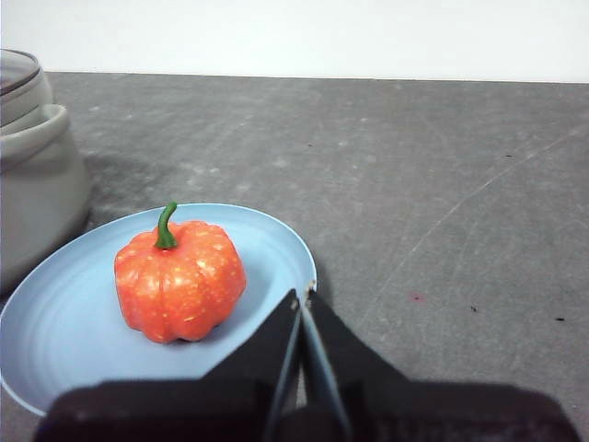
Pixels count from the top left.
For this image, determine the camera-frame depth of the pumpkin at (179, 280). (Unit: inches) about 9in
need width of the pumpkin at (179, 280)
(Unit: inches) about 3in
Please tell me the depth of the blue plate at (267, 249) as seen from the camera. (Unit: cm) about 33cm
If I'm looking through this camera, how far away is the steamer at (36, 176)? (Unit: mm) about 282mm
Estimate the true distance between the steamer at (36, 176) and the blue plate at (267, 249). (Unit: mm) about 168mm
